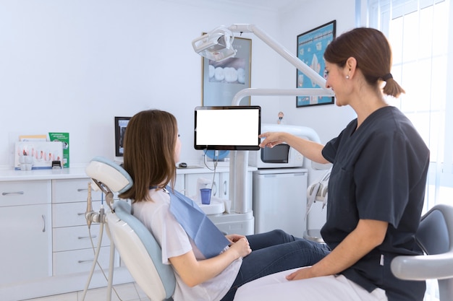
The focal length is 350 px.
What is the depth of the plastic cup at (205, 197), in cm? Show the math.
Edges: (205, 188), (205, 204)
Real span ≈ 8.3 cm
Apparent span = 204 − 188 = 16 px
Distance = focal length × real span ÷ apparent span = 350 × 8.3 ÷ 16 = 181.6 cm
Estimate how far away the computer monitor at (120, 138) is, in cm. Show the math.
Edges: (122, 116), (122, 156)
Real span ≈ 33.8 cm
Apparent span = 156 − 116 = 40 px
Distance = focal length × real span ÷ apparent span = 350 × 33.8 ÷ 40 = 295.7 cm
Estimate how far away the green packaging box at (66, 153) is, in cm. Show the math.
Edges: (63, 132), (63, 167)
Real span ≈ 28.8 cm
Apparent span = 167 − 132 = 35 px
Distance = focal length × real span ÷ apparent span = 350 × 28.8 ÷ 35 = 288.0 cm
